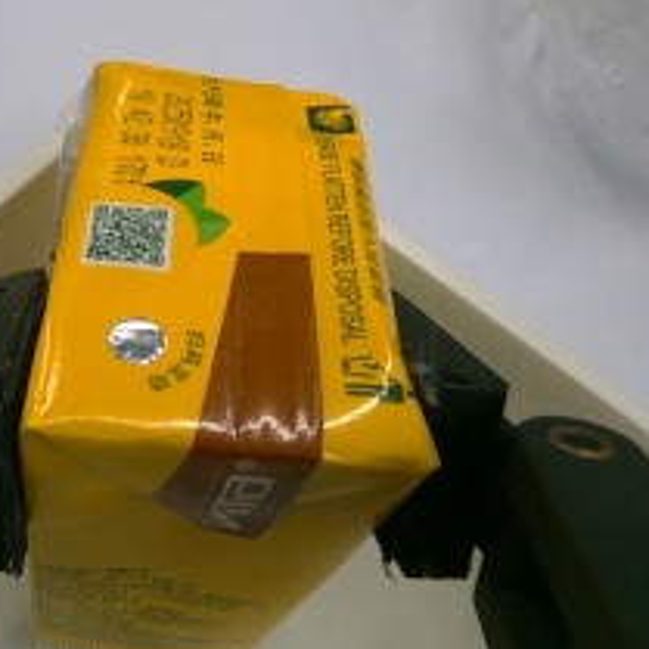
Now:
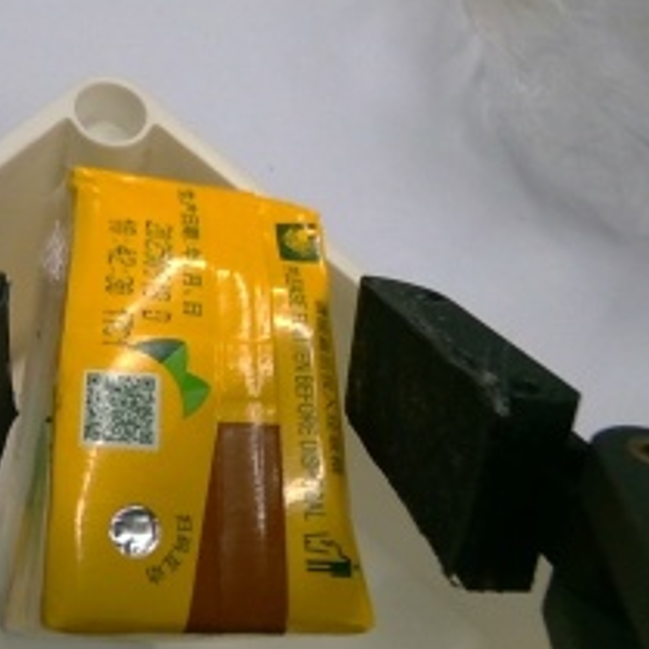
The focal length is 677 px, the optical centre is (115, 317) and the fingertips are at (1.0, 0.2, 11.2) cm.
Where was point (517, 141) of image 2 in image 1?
[586, 123]
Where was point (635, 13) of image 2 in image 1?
out of view
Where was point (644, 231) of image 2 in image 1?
out of view
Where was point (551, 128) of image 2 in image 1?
[626, 107]
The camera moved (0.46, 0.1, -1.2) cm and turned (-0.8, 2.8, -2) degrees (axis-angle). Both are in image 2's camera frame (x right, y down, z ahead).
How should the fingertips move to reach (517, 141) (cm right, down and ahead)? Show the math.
In image 1: (586, 123)
Lens distortion: small
Corrected for the turn = (586, 123) rotated by (0.8, -2.8, 2) degrees = (547, 135)
Shift in x = 547 - 517 = 30 px
Pixels from centre = 547 - 115 = 432 px
Depth = (focal length × move right - pixels from centre × move ahead) / shift = (677 × 0.46 - 432 × (-1.2)) / 30 = (311.42 - (-518.4)) / 30 = 829.82 / 30 = 27.7 cm
Right of the camera ≈ 16.7 cm
Down from the camera ≈ -7.3 cm
Offset = (right, down, depth) - fingertips = (16.7, -7.3, 27.7) - (1.0, 0.2, 11.2) = (15.7, -7.5, 16.5) cm
Would closing now pinch that exact spot? no
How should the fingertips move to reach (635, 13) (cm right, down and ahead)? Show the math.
In image 1: out of view, so can't triangulate
Depth ≈ 20.2 cm
Right of the camera ≈ 15.7 cm
Down from the camera ≈ -9.2 cm
Offset = (right, down, depth) - fingertips = (15.7, -9.2, 20.2) - (1.0, 0.2, 11.2) = (14.7, -9.4, 9.0) cm
Would closing now pinch that exact spot? no
